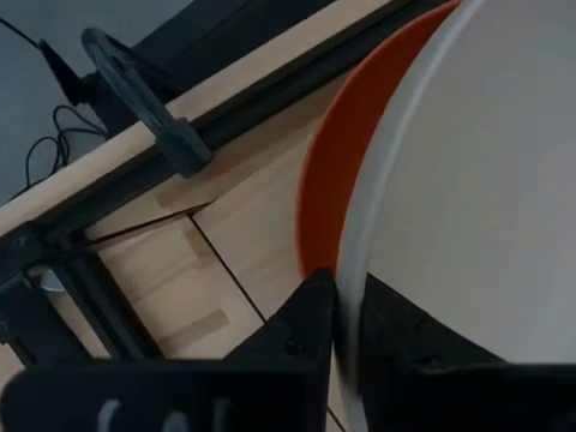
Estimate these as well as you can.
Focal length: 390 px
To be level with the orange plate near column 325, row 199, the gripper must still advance 64 mm.
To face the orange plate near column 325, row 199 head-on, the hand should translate 4 mm to the left and 6 mm up.
